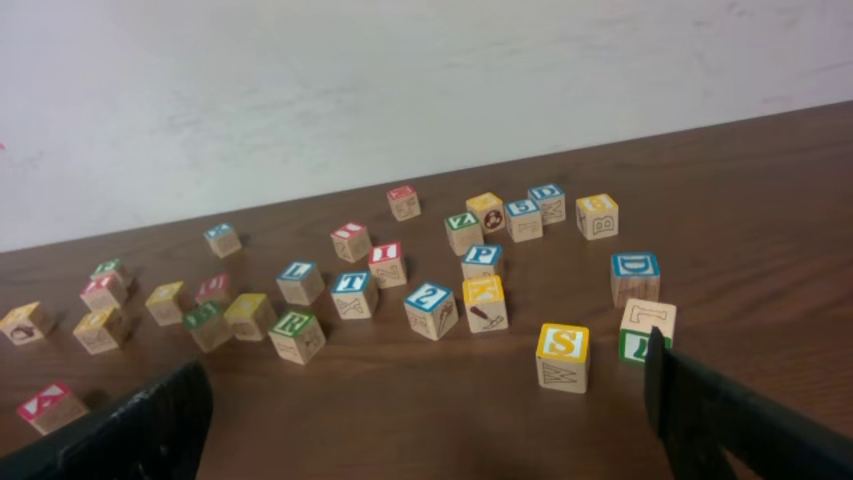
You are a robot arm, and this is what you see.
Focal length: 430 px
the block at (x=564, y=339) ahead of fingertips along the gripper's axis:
15.5 cm
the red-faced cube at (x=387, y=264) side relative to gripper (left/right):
left
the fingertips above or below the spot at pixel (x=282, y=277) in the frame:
below
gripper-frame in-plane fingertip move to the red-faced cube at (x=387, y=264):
left: 3.5 cm / down: 11.8 cm
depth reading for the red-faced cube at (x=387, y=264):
40.2 cm
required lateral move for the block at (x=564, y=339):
right
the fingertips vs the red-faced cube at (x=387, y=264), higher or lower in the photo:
lower
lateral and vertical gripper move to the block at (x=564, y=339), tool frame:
right: 9.0 cm / down: 10.3 cm
